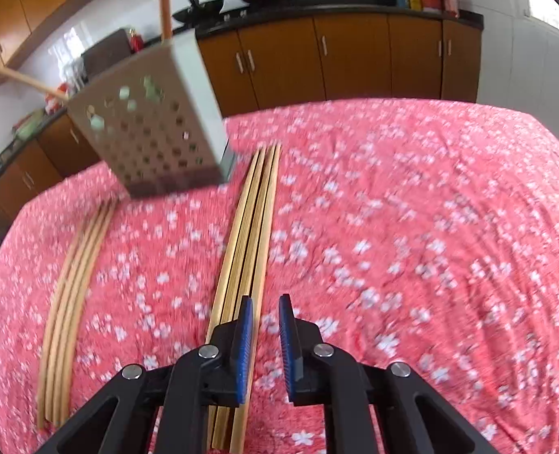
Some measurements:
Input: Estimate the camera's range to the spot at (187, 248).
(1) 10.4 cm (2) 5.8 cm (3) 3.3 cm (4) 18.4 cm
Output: 4
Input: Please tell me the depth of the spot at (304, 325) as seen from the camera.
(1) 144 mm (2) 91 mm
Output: 2
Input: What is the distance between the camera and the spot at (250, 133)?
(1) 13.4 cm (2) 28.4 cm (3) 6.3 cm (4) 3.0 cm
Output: 2
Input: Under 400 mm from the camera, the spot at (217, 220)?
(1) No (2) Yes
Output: 2
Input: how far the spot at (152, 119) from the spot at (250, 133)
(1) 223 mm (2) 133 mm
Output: 2
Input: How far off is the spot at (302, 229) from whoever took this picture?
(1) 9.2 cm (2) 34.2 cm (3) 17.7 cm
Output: 3
